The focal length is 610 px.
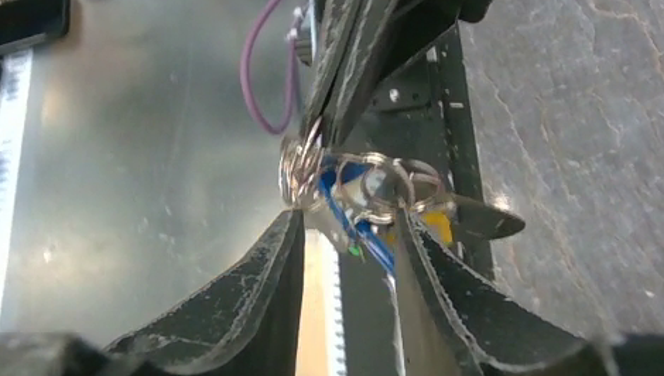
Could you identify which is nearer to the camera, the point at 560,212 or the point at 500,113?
the point at 560,212

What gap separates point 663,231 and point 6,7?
76.0 centimetres

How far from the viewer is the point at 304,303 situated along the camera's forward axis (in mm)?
567

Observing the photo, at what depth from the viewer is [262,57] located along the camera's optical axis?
65.2cm

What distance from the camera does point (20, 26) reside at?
2.372ft

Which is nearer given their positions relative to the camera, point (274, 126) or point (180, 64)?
point (274, 126)

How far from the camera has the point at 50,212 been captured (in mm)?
654

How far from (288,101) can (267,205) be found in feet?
0.37

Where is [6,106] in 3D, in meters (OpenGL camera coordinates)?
(-0.373, 0.094, -0.707)

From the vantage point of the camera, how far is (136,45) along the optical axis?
693 millimetres

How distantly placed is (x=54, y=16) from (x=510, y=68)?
1.725 feet

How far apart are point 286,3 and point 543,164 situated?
12.73 inches

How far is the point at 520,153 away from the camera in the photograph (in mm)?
564

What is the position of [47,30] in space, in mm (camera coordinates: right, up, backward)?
(-331, 184, -711)

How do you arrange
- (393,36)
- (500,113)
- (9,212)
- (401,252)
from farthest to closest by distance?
(9,212) > (500,113) > (393,36) > (401,252)

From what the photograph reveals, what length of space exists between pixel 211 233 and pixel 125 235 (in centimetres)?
9.3

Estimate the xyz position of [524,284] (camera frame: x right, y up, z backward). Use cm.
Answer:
(16.9, -8.4, -53.1)

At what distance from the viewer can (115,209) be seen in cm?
63.8

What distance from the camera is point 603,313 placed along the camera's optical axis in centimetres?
51.0

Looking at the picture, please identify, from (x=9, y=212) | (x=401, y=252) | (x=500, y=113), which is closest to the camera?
(x=401, y=252)

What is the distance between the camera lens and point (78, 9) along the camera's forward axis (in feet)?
2.39

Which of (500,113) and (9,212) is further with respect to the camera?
(9,212)

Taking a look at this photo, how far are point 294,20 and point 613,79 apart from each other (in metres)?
0.33
